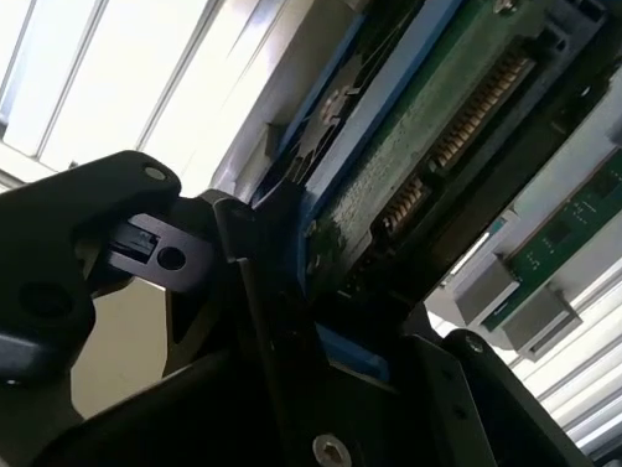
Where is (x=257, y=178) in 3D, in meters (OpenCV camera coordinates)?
(-0.023, -0.023, 0.209)

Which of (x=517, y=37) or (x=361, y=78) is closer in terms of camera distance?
(x=517, y=37)

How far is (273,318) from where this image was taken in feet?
0.28

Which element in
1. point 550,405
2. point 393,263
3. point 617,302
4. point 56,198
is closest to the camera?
point 56,198

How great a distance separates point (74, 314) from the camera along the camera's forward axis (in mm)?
70

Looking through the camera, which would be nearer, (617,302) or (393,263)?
(393,263)

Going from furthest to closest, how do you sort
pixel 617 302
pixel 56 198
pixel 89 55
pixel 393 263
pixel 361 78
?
1. pixel 617 302
2. pixel 89 55
3. pixel 361 78
4. pixel 393 263
5. pixel 56 198

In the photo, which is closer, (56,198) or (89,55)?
(56,198)

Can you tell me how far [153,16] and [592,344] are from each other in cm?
30.5

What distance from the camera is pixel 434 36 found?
0.11 m

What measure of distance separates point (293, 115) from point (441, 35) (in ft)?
0.36

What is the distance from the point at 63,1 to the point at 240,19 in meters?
0.08

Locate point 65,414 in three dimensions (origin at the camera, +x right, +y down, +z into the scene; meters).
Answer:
(-0.034, 0.025, 0.065)

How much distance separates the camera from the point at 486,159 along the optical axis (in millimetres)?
101

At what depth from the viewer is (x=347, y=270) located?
0.11 meters

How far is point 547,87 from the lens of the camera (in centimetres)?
9.6

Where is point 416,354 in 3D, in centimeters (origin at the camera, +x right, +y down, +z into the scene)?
(2.1, 2.4, 9.9)

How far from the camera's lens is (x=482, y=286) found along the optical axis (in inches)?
10.39

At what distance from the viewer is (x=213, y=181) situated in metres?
0.25

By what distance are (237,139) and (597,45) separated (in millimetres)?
166

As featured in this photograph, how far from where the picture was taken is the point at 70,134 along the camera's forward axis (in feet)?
0.77

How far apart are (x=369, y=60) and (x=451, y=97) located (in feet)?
0.19

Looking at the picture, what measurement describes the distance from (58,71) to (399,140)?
18.1cm
